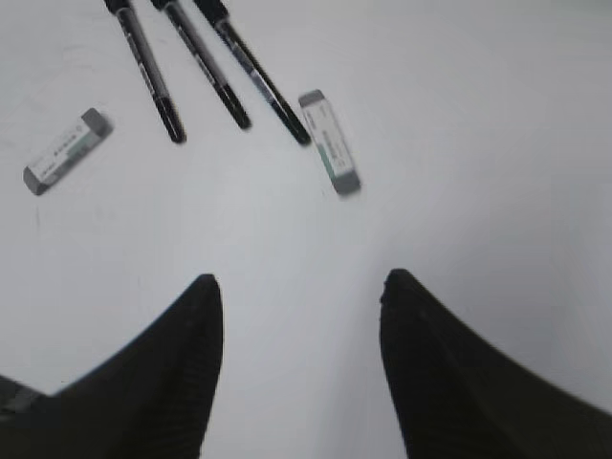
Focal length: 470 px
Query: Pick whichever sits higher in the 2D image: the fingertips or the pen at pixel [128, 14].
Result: The pen at pixel [128, 14]
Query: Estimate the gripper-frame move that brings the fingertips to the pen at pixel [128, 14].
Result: Left: 10.0 cm, up: 6.4 cm, forward: 21.0 cm
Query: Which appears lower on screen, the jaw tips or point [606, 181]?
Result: The jaw tips
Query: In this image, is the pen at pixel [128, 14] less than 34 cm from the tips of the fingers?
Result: Yes
